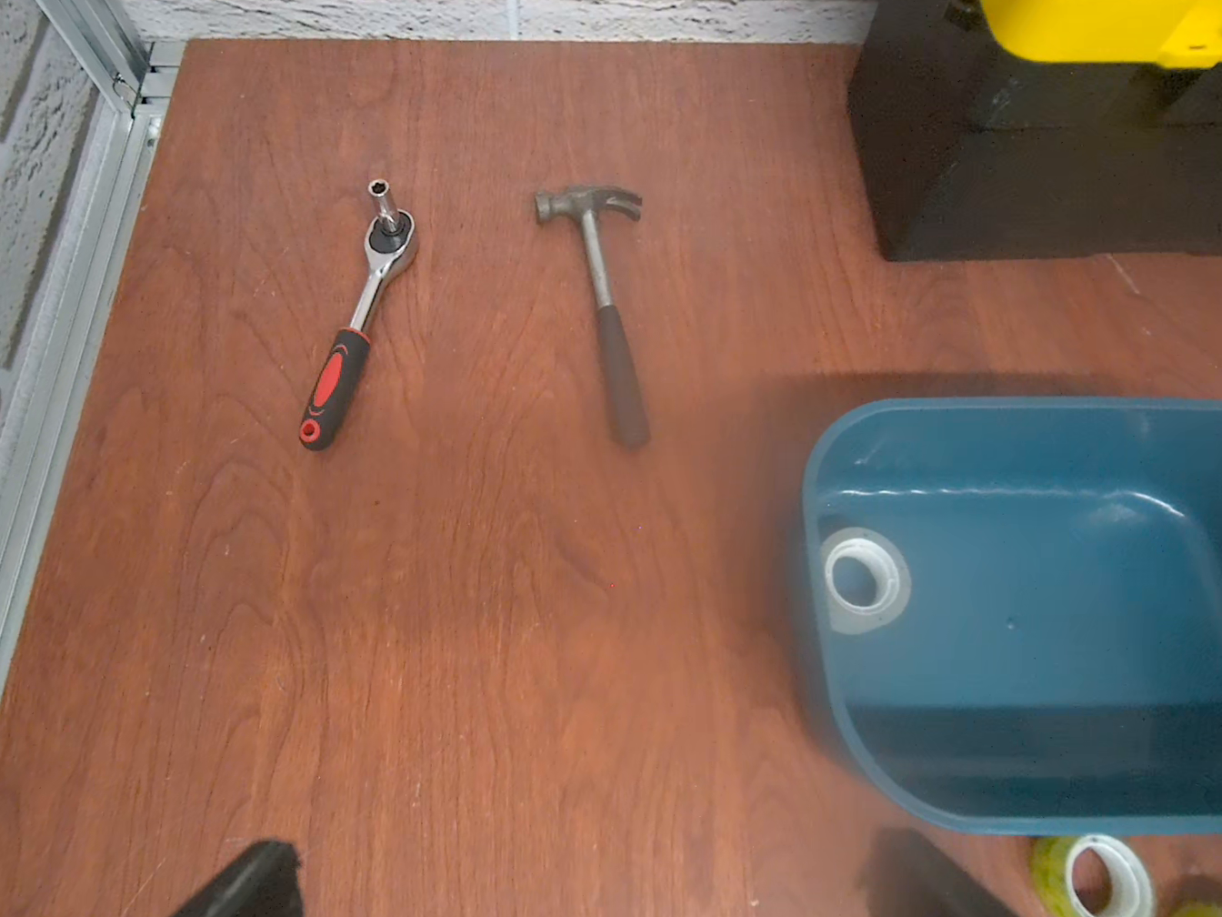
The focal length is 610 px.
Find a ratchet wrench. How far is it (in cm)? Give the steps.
Pixel: (395, 228)
Endpoints: (326, 447), (395, 206)
Size in pixels = √((395 − 326)² + (447 − 206)²) = 251 px
Real size ≈ 14.5 cm
Distance = focal length × real size ÷ size in pixels = 610 × 14.5 ÷ 251 = 35.2 cm
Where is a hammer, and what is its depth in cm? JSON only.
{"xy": [576, 202], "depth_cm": 38.1}
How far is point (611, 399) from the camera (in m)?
0.35
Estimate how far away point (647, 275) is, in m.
0.38
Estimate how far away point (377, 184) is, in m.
0.35
